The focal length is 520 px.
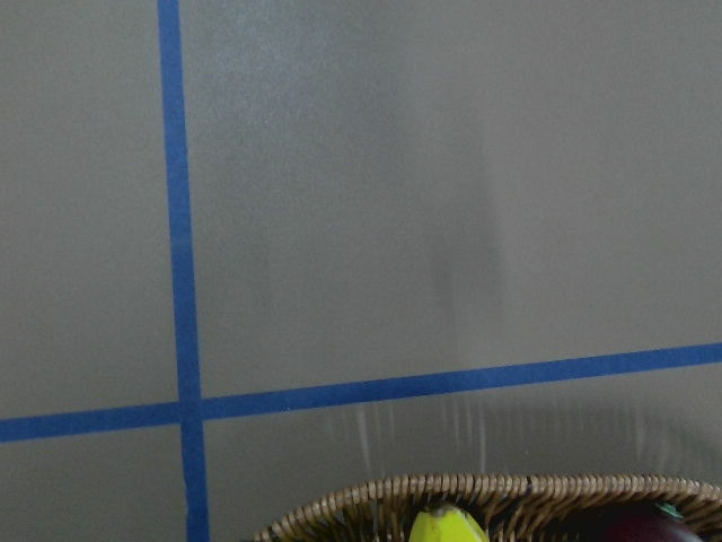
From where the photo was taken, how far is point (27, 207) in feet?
0.777

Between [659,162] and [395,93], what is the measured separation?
143 millimetres

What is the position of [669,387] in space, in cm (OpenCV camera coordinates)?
(15.6, 6.0, 26.3)

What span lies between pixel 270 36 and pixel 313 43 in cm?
2.1

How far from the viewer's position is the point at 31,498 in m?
0.228

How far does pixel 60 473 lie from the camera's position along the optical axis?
0.754 ft

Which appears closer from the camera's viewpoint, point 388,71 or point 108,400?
point 108,400

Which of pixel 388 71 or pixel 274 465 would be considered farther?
pixel 388 71

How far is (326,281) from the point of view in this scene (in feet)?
0.817

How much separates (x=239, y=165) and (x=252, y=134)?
0.053 ft

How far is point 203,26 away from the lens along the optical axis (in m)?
0.252

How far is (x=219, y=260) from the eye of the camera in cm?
24.4

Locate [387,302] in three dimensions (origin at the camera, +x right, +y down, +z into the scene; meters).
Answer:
(0.013, 0.016, 0.251)

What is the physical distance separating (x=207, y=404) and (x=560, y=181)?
0.671 ft

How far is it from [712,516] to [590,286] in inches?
4.38

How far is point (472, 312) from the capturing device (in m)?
0.255

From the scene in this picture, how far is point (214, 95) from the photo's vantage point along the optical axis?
0.250 meters

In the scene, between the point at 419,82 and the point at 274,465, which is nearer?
the point at 274,465

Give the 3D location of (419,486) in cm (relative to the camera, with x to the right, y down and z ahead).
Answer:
(2.3, 8.5, 20.5)

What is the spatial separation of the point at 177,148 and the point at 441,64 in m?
0.137

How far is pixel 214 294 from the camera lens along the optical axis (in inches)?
9.56
